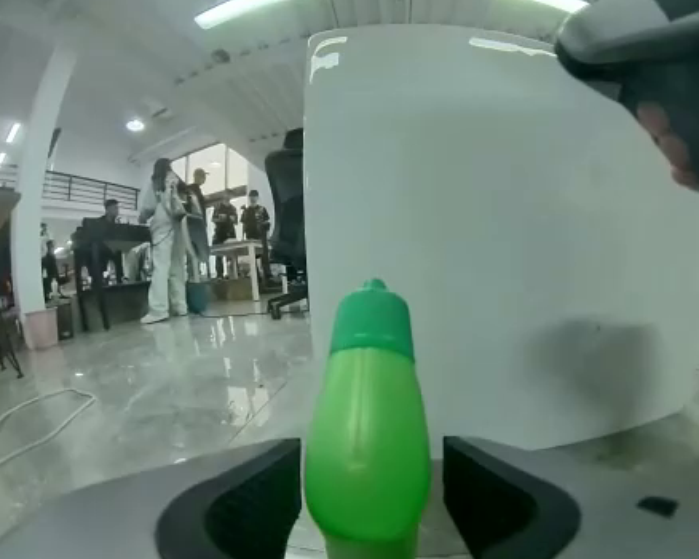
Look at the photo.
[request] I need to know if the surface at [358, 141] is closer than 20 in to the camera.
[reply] yes
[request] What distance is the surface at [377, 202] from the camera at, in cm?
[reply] 25.6
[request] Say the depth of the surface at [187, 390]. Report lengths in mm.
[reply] 508
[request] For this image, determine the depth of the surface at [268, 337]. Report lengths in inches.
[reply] 40.9
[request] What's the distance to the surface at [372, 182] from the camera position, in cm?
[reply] 25.6
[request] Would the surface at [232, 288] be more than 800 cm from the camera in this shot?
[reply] no
